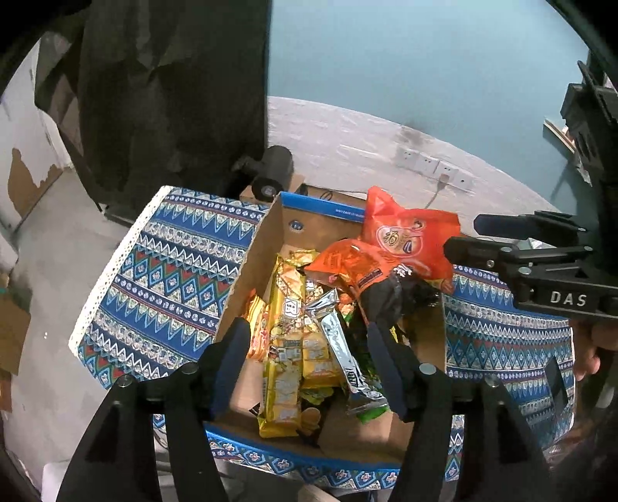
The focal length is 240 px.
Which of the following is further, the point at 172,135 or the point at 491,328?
the point at 172,135

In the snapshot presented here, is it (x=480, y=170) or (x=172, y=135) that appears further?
(x=480, y=170)

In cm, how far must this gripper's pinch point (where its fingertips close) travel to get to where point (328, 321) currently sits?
13.0

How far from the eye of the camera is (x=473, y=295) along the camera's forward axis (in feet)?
1.235

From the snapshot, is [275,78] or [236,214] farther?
[275,78]

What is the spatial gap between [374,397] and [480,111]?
0.879 m

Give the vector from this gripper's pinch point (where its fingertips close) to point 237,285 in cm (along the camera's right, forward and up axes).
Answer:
(-7.1, 10.4, 1.0)

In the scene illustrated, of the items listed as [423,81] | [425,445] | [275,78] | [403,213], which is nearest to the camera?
[425,445]

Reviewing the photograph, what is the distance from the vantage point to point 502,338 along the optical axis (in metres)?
0.341

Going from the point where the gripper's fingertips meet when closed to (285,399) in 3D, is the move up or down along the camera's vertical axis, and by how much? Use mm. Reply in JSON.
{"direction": "down", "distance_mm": 103}

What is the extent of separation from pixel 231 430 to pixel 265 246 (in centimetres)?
22.7

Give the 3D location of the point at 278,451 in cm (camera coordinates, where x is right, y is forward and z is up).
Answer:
(-2.4, 14.9, -16.0)

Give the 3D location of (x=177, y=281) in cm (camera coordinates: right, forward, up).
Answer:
(-21.6, 35.1, -3.5)

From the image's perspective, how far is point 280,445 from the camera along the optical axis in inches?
6.94

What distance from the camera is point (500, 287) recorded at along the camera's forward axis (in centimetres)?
38.4

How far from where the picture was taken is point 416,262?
23.5 cm

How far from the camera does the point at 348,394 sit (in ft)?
0.709

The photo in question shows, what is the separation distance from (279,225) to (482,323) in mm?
414

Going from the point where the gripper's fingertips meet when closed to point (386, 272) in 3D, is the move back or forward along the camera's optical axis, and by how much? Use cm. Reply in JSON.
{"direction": "forward", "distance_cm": 9.7}

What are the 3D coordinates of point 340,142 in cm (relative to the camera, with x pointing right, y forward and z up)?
(12.4, 80.2, 43.9)

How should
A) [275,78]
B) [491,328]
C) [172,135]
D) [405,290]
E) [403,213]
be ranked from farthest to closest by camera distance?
[275,78], [172,135], [491,328], [403,213], [405,290]

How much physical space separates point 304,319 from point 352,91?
73.6cm

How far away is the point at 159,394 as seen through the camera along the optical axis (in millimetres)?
61

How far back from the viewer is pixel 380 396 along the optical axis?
0.206 m

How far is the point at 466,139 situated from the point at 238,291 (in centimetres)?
87.8

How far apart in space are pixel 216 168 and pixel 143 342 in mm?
516

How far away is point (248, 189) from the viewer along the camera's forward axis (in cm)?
82.4
